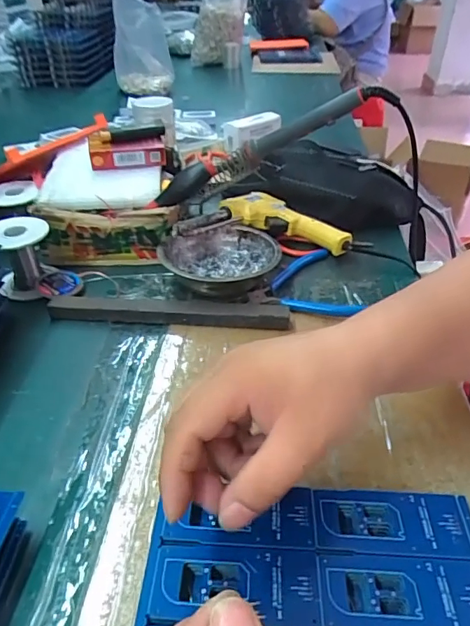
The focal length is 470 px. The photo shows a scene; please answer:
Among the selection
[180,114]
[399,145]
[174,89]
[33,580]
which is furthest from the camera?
[399,145]

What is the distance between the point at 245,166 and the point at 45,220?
224 millimetres

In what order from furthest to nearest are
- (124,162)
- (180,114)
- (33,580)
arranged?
(180,114) > (124,162) > (33,580)

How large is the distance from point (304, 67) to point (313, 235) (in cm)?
101.8

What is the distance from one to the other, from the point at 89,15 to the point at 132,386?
1265 millimetres

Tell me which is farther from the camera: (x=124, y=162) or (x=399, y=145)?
(x=399, y=145)

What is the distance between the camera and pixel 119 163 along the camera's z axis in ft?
1.85

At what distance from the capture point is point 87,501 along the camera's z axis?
0.32 meters

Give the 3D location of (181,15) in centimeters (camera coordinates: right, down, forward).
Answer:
(-19.7, -109.6, 173.6)

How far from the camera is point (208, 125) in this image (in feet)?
3.19

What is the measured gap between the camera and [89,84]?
1225 mm

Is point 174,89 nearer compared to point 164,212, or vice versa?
point 164,212

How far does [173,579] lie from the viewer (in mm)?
261

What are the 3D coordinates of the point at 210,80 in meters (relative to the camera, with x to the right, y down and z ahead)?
(-0.069, -0.671, 1.356)

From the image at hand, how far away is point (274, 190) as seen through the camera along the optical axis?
2.013 feet

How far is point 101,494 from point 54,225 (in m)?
0.31

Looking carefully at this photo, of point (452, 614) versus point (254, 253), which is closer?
point (452, 614)

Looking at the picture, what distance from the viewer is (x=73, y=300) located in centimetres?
46.8

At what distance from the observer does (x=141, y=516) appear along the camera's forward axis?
30.8cm

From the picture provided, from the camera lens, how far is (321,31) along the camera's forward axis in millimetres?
1734

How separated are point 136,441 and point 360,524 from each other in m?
0.17

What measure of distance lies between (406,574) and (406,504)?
43 mm

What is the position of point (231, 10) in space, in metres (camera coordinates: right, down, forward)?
(-0.009, -0.855, 1.329)
